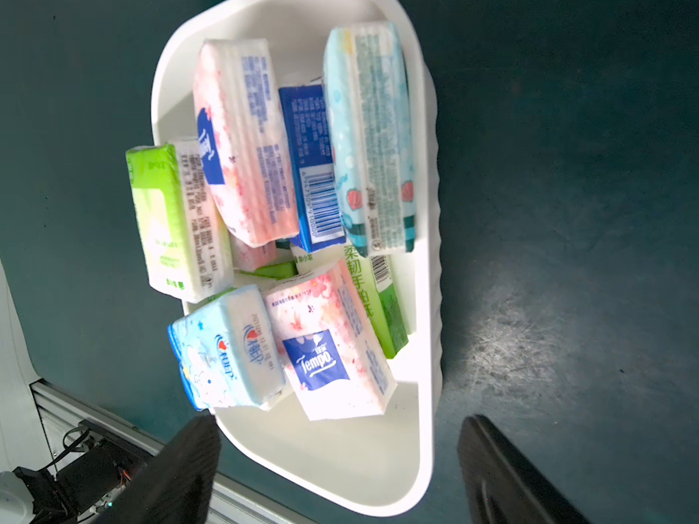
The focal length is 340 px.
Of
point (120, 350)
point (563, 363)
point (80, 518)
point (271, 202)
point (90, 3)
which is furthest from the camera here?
point (80, 518)

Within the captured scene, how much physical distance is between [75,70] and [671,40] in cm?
47.7

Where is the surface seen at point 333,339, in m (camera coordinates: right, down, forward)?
(-0.009, 0.037, 0.174)

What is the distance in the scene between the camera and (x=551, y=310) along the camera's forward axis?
0.184 meters

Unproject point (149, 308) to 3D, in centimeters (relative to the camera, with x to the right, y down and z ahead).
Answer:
(-22.5, 4.8, 36.4)

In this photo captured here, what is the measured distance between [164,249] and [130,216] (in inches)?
8.69

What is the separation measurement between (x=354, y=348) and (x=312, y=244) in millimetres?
54

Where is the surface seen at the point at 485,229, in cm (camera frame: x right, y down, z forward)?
(7.3, -1.7, 18.9)

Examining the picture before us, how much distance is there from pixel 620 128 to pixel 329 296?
148mm

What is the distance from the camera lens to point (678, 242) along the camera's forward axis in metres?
0.155

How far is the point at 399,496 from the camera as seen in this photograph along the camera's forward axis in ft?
0.591

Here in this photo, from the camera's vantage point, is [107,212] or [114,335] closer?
[107,212]

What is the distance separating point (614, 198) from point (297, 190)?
14.6cm

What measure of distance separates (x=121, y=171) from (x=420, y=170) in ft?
1.117

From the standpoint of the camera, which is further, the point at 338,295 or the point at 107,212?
the point at 107,212

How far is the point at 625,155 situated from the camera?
0.512 feet

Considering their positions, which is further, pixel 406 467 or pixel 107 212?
pixel 107 212

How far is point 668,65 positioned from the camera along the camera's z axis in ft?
0.469

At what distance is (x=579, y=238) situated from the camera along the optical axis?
171mm

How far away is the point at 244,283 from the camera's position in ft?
0.675

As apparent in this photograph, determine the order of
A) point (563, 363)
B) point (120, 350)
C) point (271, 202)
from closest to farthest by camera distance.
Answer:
point (271, 202) < point (563, 363) < point (120, 350)

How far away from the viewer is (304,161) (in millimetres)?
161

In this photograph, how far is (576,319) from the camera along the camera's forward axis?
0.590ft
